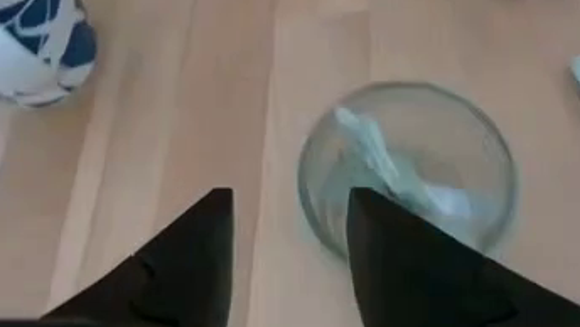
Between point [83, 297] and point [545, 253], the object deeper in the scene is point [545, 253].
Relative to point [157, 297], point [489, 26] is further back by 186mm.
The range from the camera to point [66, 172] is 261mm.
Along the camera's viewing axis, point [275, 154] is 245mm out.
